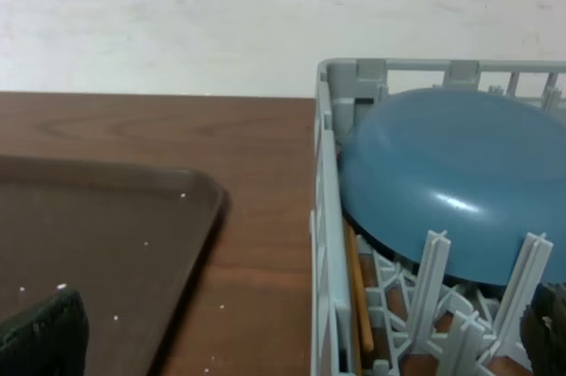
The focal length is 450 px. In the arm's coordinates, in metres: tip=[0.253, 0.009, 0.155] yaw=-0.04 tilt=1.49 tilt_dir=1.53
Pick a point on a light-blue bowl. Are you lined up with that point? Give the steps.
Light-blue bowl: at (465, 165)
Where the gripper would land if it went straight down: below the image
Offset right in the image ≈ 0.101 m
Offset up in the image ≈ 0.174 m
Image right, in the arm's axes = (cos(yaw), sin(yaw)) = (cos(-0.04), sin(-0.04)) = (0.999, -0.040)
Image up, in the arm's axes = (-sin(yaw), cos(yaw)) = (0.040, 0.999)
Move = offset right × image right + offset up × image up = 0.101 × (0.999, -0.040) + 0.174 × (0.040, 0.999) = (0.108, 0.170) m
Goal = tip + move = (0.253, 0.009) + (0.108, 0.170) = (0.361, 0.179) m
Distance to move = √(0.108² + 0.170²) = 0.201 m
Lined up (within 0.02 m)? 0.201 ≥ 0.02, so no
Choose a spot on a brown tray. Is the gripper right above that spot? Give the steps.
Brown tray: at (2, 228)
Where the gripper would land if it went straight down: below the image
Offset right in the image ≈ -0.250 m
Offset up in the image ≈ 0.227 m
Image right, in the arm's axes = (cos(yaw), sin(yaw)) = (cos(-0.04), sin(-0.04)) = (0.999, -0.040)
Image up, in the arm's axes = (-sin(yaw), cos(yaw)) = (0.040, 0.999)
Move = offset right × image right + offset up × image up = -0.250 × (0.999, -0.040) + 0.227 × (0.040, 0.999) = (-0.241, 0.237) m
Goal = tip + move = (0.253, 0.009) + (-0.241, 0.237) = (0.012, 0.246) m
Distance to move = √((-0.241)² + 0.237²) = 0.338 m
Lined up (within 0.02 m)? 0.338 ≥ 0.02, so no
